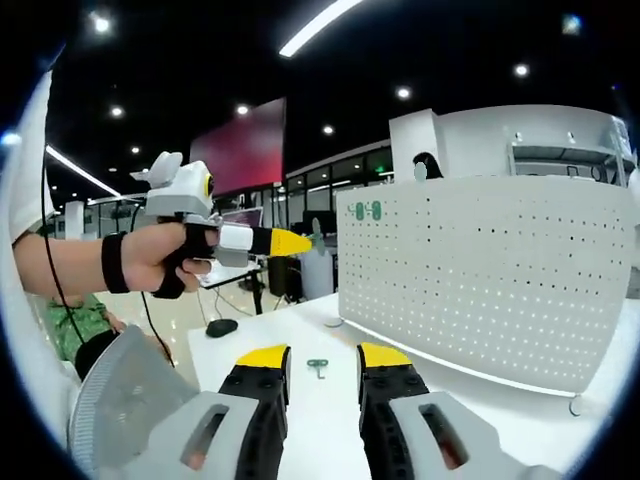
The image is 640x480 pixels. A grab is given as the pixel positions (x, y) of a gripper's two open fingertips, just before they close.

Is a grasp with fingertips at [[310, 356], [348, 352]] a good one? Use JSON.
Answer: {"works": false, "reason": "misses"}

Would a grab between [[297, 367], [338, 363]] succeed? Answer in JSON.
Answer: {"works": true}

